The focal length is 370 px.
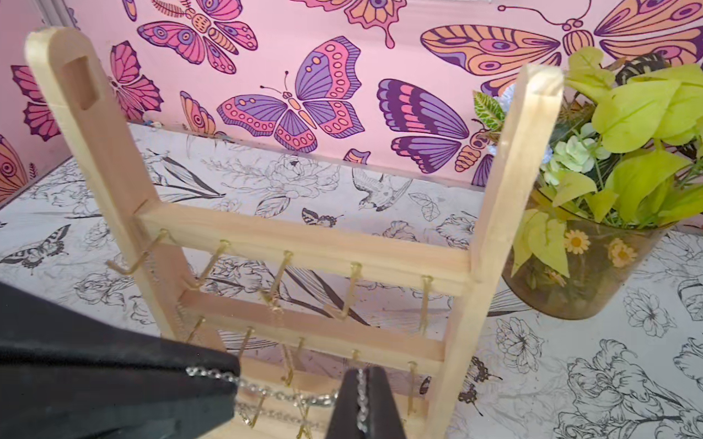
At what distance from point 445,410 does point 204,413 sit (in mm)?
208

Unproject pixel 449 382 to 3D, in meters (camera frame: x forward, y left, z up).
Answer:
(0.249, -0.063, -0.096)

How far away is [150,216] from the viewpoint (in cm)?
23.2

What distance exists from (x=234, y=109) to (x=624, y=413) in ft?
2.389

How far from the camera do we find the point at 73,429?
0.086m

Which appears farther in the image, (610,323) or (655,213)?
(610,323)

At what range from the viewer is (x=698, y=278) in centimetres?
50.3

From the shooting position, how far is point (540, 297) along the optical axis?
46.6 centimetres

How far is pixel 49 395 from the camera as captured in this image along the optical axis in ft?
0.272

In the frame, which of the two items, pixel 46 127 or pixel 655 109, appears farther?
pixel 46 127

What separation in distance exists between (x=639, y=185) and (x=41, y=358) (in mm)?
448

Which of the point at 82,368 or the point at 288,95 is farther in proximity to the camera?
the point at 288,95

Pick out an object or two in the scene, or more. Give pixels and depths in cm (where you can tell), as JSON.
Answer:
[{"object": "jewelry display stand", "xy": [313, 250], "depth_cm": 21.5}, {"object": "short span", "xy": [284, 394]}]

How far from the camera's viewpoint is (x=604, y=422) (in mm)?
398

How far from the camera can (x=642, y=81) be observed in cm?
32.4

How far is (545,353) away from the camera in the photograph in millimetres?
446

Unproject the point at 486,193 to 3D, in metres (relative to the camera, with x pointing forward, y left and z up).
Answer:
(0.177, -0.065, 0.012)

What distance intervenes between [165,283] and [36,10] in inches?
28.68
